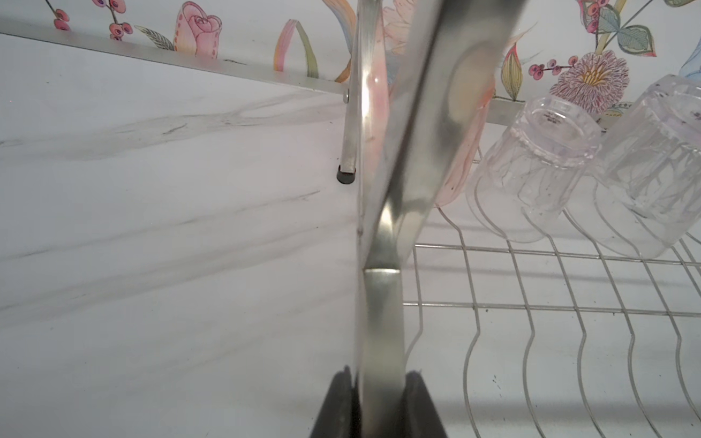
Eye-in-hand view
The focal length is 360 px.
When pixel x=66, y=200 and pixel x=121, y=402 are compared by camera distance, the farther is pixel x=66, y=200.
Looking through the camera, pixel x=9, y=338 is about twenty-two centimetres away.
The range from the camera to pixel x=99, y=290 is twenty-four centimetres.
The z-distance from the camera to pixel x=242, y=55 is forty-one centimetres.
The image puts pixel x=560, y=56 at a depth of thirty-eight centimetres.
